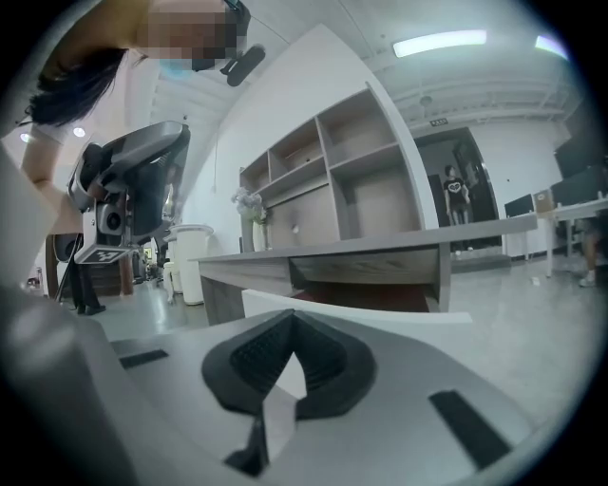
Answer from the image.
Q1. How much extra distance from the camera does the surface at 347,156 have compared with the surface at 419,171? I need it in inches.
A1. 7.6 inches

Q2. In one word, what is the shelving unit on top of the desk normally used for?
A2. Storage

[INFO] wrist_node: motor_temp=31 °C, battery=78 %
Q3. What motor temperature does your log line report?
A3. The log line reports a motor temperature of 31 °C.

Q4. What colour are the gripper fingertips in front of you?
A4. The gripper fingertips are black.

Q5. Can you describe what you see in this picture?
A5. A fisheye view over a gripper shows a wooden desk with empty shelves in a bright room, with a person leaning in at the upper left and others in the background.

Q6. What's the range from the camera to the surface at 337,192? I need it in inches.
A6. 20.3 inches

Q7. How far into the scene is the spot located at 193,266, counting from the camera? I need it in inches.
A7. 45.0 inches

